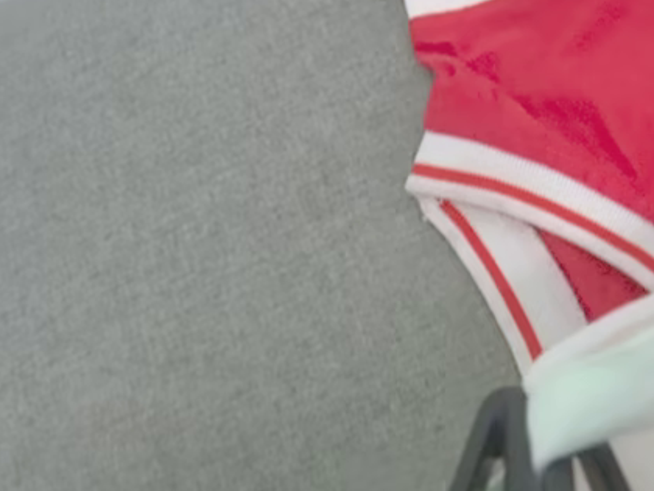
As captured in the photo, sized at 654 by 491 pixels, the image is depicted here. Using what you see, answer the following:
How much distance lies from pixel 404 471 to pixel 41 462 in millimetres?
126

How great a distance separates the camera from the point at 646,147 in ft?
0.696

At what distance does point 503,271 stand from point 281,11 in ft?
0.469

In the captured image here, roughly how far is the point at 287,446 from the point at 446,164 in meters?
0.098

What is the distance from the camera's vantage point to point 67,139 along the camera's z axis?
32.9 centimetres

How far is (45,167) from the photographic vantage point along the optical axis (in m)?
0.329

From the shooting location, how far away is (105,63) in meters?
0.337

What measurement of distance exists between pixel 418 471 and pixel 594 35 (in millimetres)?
145

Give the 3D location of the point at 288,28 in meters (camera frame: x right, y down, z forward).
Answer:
(-0.012, -0.080, 0.301)

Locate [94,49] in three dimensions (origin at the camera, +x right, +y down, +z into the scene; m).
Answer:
(-0.089, -0.078, 0.345)

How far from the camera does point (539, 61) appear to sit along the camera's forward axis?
237mm

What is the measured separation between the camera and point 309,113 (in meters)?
0.281

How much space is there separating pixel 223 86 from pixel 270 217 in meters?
0.061

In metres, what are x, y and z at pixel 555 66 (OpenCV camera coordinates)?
(0.071, -0.057, 0.234)

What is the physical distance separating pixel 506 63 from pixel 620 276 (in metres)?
0.081

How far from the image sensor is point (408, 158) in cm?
25.6

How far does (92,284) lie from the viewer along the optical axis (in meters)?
0.295

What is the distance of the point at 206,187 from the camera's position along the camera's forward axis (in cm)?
28.9
